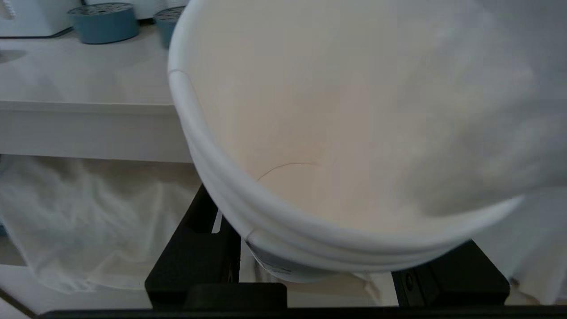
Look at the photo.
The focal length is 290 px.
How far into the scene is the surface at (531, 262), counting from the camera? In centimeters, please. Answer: Measured from the camera, the surface at (531, 262) is 63.3 cm away.
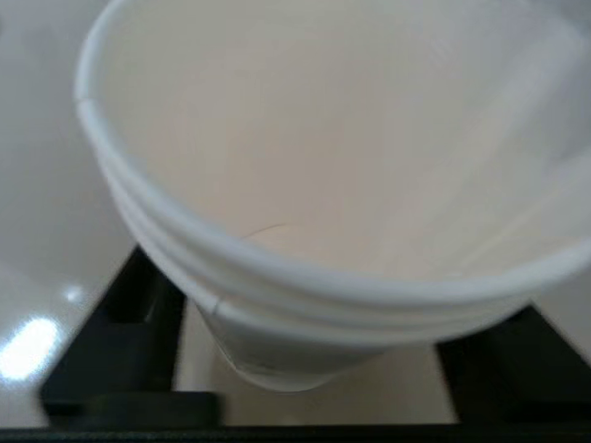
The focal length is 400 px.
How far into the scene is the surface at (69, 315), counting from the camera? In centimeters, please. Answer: Measured from the camera, the surface at (69, 315) is 14.7 cm away.
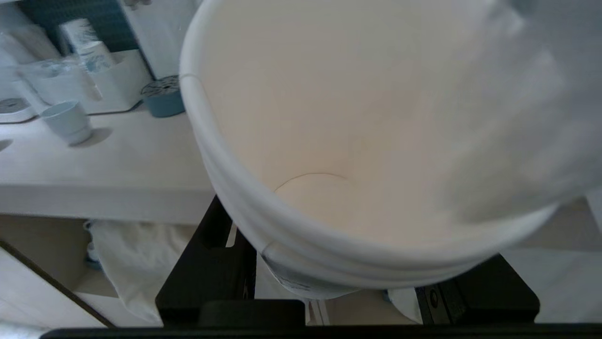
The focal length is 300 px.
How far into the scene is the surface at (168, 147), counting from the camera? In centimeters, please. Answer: Measured from the camera, the surface at (168, 147) is 59.2 cm away.
